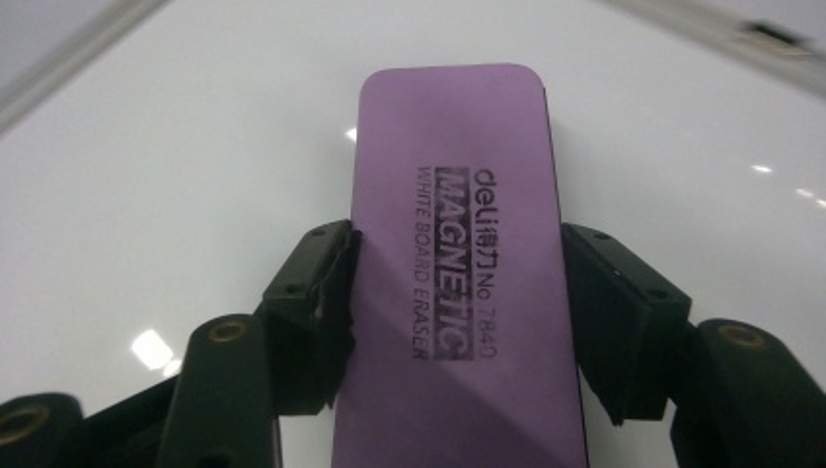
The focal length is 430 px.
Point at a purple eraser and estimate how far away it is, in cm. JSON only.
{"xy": [460, 392], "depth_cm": 7.8}
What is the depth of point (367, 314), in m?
0.085
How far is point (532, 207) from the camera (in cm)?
8.9
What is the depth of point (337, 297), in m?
0.078
